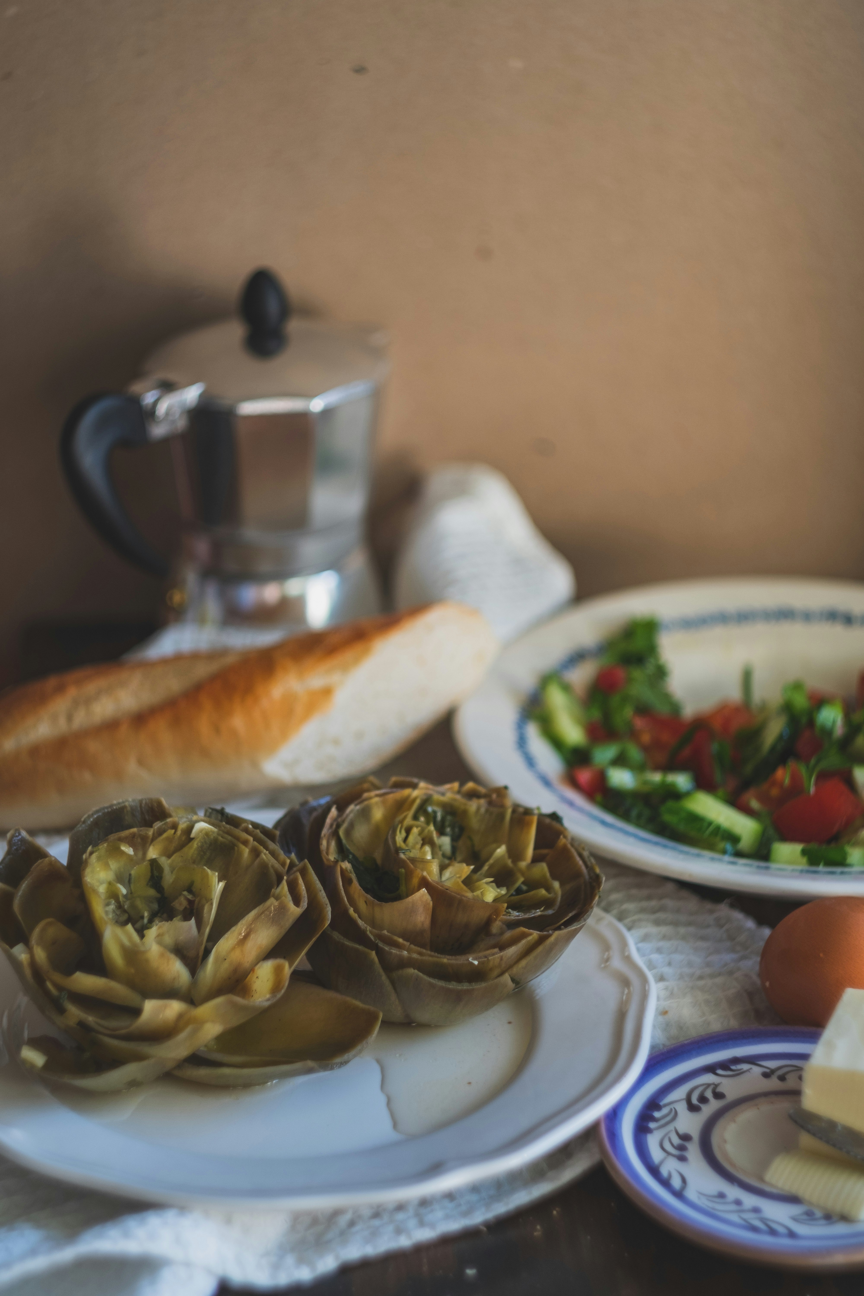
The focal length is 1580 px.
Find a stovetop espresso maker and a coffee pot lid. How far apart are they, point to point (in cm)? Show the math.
Stovetop espresso maker: at (248, 464), depth ~ 78.0 cm
Coffee pot lid: at (272, 353), depth ~ 78.1 cm
Offset across the image ~ 5.7 cm
Depth offset = 78.1 - 78.0 = 0.1 cm
Straight-line distance = sqrt(offset across the image**2 + depth offset**2) = sqrt(5.7**2 + 0.1**2) = 5.7 cm
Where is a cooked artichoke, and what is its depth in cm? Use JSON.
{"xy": [438, 896], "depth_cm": 53.2}
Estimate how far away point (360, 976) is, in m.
0.532
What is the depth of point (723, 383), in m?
0.915
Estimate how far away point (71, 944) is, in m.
0.522
